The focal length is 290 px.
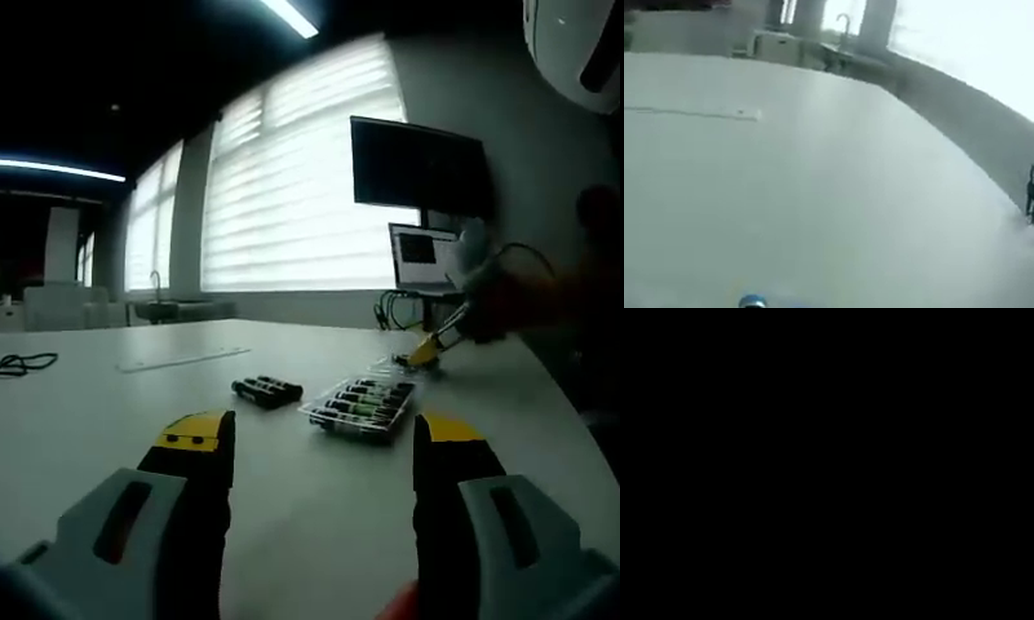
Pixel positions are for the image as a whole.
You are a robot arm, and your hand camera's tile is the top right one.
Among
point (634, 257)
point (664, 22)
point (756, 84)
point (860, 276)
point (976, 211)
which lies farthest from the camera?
point (664, 22)

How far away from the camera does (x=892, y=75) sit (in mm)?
1744

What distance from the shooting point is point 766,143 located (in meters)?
0.355

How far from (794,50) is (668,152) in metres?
2.572

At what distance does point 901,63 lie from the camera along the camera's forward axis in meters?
1.734

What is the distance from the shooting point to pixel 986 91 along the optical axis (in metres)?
1.099

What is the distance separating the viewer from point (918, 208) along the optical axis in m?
0.316

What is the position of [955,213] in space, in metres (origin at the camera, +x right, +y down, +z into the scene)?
(0.160, 0.065, 0.336)

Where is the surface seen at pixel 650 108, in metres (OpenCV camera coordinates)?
(-0.258, -0.079, 0.376)

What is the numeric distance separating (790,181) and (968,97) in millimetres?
1165

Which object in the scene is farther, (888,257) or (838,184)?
(838,184)

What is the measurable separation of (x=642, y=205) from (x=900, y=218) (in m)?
0.237

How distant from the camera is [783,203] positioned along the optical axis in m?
0.249

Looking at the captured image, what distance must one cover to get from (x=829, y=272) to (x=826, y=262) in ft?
0.034

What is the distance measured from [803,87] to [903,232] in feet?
1.663

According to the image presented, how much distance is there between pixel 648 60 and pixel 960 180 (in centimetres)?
83.8

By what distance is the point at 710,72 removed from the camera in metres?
0.654

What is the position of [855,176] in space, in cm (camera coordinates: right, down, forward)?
(3.0, 2.5, 33.7)

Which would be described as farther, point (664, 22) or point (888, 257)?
point (664, 22)

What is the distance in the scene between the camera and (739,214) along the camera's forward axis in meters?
0.218

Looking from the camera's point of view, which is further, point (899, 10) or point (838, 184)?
point (899, 10)

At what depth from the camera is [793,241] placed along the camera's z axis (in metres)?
0.209

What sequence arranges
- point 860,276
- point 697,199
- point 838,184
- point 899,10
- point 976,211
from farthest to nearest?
point 899,10 > point 976,211 > point 838,184 > point 697,199 > point 860,276
